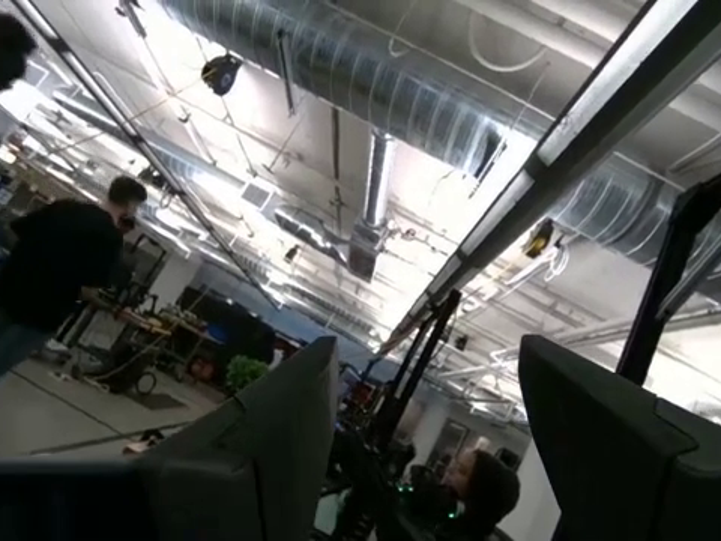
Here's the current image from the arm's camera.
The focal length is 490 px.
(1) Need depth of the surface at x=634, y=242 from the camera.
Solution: ~2.23 m
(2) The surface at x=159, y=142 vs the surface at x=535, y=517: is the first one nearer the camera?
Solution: no
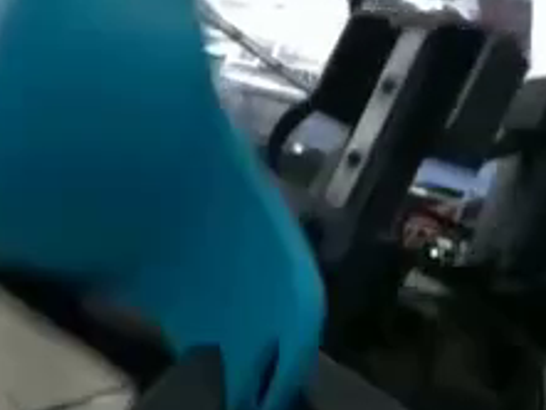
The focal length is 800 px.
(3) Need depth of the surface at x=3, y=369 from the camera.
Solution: ~3.78 m
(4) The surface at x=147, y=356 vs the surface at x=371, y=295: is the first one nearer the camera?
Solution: yes
